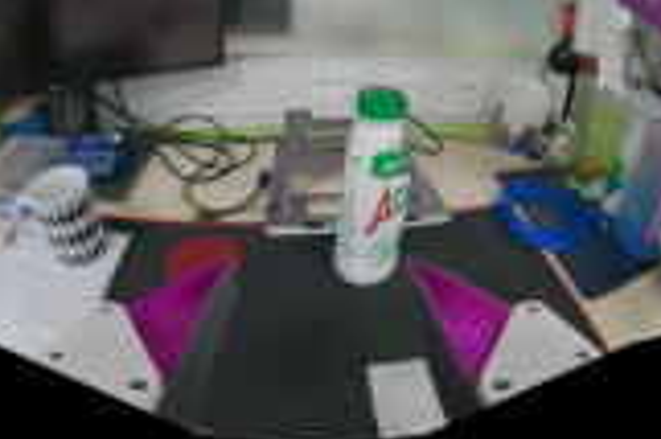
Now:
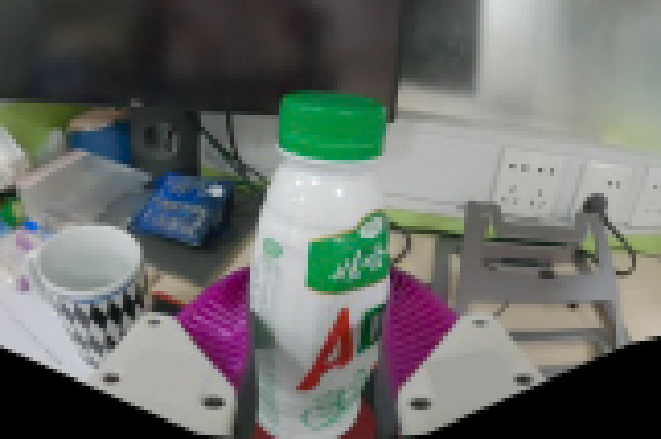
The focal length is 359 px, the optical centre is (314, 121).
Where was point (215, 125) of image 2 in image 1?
[107, 91]
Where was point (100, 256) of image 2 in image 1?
[58, 191]
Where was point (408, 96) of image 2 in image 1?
[234, 43]
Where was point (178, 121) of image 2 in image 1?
[80, 94]
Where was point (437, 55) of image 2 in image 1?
[254, 10]
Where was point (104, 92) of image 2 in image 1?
[27, 85]
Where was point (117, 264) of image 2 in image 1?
[69, 193]
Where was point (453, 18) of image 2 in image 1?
out of view
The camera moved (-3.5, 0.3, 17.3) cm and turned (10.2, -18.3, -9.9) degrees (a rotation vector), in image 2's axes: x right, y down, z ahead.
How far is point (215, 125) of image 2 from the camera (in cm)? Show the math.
Match in image 1: (107, 91)
Lens distortion: too large to triangulate
Depth ≈ 47.7 cm
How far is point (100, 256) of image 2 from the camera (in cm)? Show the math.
Match in image 1: (58, 191)
Lens distortion: too large to triangulate
Depth ≈ 21.9 cm
